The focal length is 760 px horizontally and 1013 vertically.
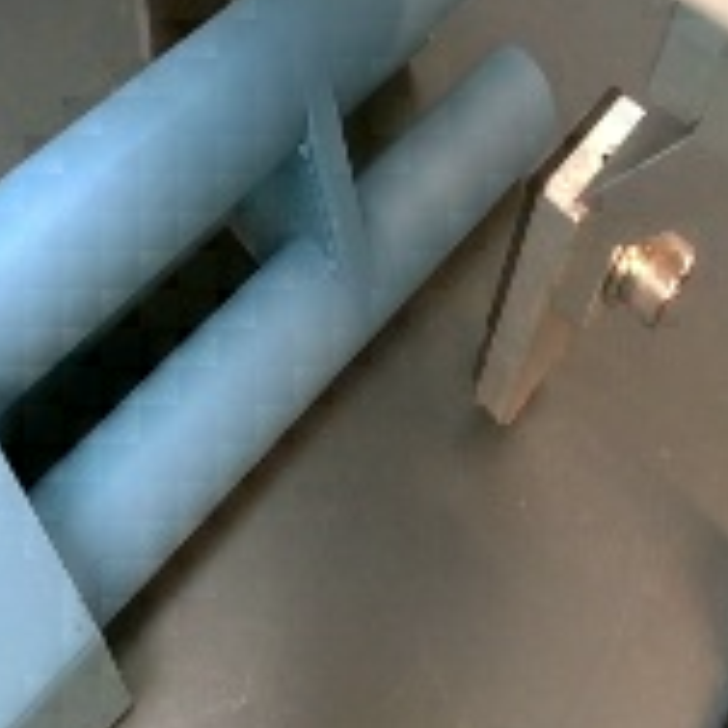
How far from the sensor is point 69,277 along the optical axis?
0.090 metres

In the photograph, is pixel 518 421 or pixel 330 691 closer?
pixel 330 691

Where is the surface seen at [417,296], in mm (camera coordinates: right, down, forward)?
(10, -10, 149)

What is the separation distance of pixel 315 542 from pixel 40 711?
0.171ft

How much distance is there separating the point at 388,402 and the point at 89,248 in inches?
2.54

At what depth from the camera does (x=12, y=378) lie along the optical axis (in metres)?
0.088

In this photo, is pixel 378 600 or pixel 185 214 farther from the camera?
pixel 378 600

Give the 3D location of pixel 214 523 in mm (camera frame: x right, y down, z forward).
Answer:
(-26, 21, 129)

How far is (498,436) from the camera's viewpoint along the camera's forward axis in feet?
0.458

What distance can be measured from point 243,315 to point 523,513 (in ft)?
0.181

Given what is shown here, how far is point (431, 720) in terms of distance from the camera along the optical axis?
0.397ft

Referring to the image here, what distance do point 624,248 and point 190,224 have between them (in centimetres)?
6.2

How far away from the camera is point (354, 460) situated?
13.5 cm

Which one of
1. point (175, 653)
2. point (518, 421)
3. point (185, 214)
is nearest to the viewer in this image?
point (185, 214)

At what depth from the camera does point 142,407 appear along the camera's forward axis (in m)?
0.109

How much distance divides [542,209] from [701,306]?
0.196 feet

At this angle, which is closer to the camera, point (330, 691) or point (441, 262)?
point (330, 691)

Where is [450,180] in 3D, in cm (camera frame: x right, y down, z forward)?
(1.5, -2.4, 13.6)

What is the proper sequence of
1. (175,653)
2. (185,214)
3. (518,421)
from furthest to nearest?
(518,421) > (175,653) > (185,214)

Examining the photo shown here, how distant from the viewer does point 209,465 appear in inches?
4.40

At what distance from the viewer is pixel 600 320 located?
0.494ft

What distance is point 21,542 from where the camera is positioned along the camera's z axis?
0.084 m

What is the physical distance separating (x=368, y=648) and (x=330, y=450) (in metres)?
0.027
